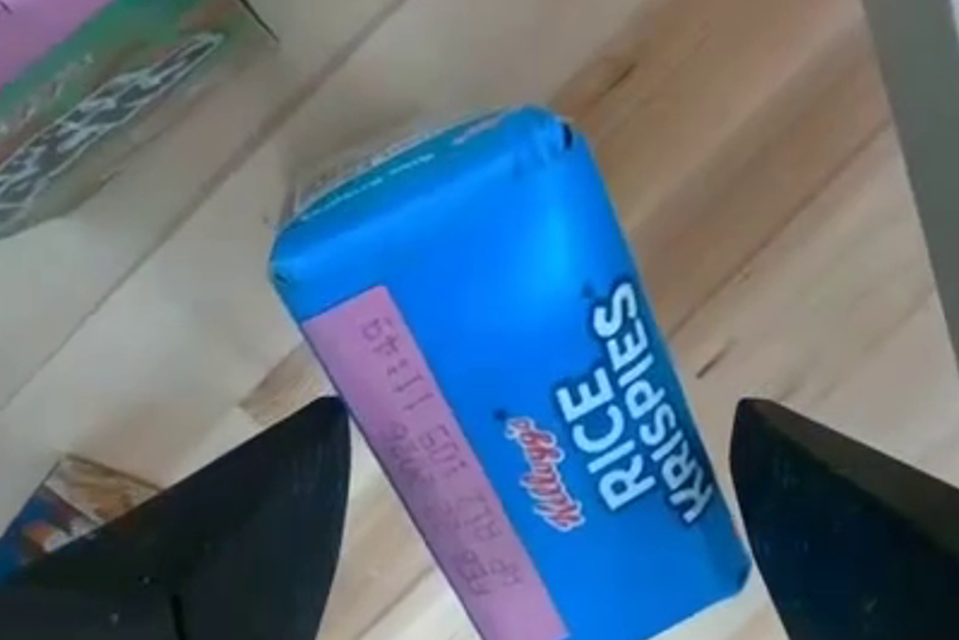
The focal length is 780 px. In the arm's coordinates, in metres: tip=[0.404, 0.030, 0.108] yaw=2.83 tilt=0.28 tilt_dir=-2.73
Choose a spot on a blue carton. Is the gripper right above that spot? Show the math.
Blue carton: pixel (513, 405)
Where the gripper would land: (543, 431)
Error right in the image ≈ -0.008 m
Error up in the image ≈ 0.009 m
Image right, in the arm's axes = (cos(yaw), sin(yaw)) = (cos(2.83), sin(2.83)) = (-0.952, 0.307)
Image up, in the arm's axes = (-sin(yaw), cos(yaw)) = (-0.307, -0.952)
Move = error right × image right + error up × image up = -0.008 × (-0.952, 0.307) + 0.009 × (-0.307, -0.952) = (0.005, -0.011) m
Goal = tip + move = (0.404, 0.030) + (0.005, -0.011) = (0.409, 0.019) m
Distance to move = √(0.005² + (-0.011)²) = 0.012 m
Lined up (within 0.02 m)? 0.012 < 0.02, so yes
